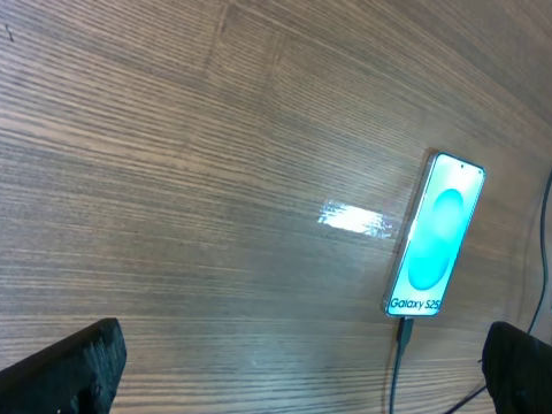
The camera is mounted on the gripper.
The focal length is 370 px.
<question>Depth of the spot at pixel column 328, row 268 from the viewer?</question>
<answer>The camera is separated from the spot at pixel column 328, row 268 by 278mm.</answer>
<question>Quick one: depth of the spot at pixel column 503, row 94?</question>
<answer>From the lens, the spot at pixel column 503, row 94 is about 318mm away.</answer>
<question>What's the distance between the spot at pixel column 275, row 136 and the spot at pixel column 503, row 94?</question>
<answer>The vector from the spot at pixel column 275, row 136 to the spot at pixel column 503, row 94 has a length of 229mm.</answer>
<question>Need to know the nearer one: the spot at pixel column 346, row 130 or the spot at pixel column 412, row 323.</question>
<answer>Of the two, the spot at pixel column 346, row 130 and the spot at pixel column 412, row 323, the one nearest the camera is the spot at pixel column 346, row 130.</answer>
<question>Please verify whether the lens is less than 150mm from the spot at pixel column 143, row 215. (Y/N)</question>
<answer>N</answer>
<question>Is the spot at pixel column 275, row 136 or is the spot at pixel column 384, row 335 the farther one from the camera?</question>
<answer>From the camera's viewpoint, the farther of the spot at pixel column 275, row 136 and the spot at pixel column 384, row 335 is the spot at pixel column 384, row 335.</answer>
